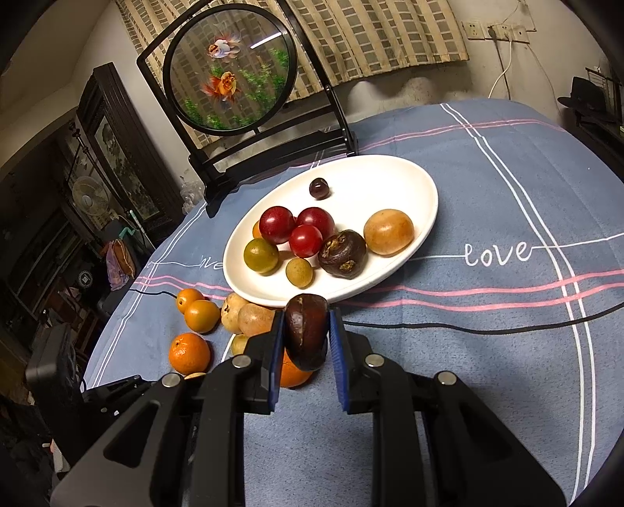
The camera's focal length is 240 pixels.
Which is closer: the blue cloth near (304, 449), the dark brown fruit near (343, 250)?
Looks like the blue cloth.
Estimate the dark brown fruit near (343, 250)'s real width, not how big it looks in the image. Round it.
Probably around 4cm.
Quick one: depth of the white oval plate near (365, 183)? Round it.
Roughly 31cm from the viewpoint.
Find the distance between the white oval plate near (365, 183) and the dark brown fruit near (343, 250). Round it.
Roughly 15cm in a straight line.
